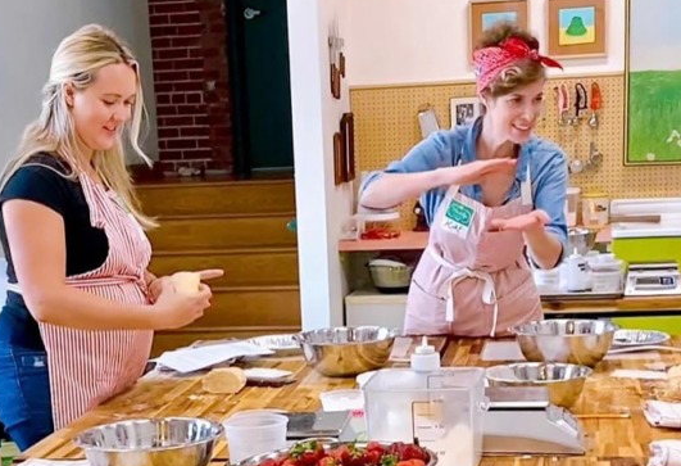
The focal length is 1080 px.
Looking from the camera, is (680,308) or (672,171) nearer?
(680,308)

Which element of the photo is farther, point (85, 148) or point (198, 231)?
point (198, 231)

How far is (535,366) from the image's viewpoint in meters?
2.63

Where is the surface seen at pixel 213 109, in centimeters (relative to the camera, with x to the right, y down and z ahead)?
(-96, -92, 812)

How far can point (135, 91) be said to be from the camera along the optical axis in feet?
9.68

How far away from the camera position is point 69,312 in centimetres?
261

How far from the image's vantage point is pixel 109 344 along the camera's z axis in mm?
2824

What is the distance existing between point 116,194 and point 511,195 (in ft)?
4.30

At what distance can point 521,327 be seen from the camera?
295cm

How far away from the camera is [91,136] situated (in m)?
2.83

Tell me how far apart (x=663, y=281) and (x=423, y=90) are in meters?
2.26

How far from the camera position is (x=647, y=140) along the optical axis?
612cm

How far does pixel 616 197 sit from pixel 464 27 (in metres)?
1.30

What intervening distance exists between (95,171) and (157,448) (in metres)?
1.11

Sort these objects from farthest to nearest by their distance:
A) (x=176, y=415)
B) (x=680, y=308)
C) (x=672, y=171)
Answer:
(x=672, y=171)
(x=680, y=308)
(x=176, y=415)

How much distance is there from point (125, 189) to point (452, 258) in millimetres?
1094

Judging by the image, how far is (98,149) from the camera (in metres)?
2.89

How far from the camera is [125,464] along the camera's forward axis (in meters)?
2.01

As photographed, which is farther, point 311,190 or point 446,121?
point 446,121

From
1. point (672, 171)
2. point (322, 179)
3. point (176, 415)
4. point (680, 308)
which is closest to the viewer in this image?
point (176, 415)

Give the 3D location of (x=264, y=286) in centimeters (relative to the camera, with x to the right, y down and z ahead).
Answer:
(-45, 32, 634)

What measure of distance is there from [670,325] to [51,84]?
2.60 metres

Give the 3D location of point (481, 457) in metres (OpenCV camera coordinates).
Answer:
(0.28, 0.45, 2.16)
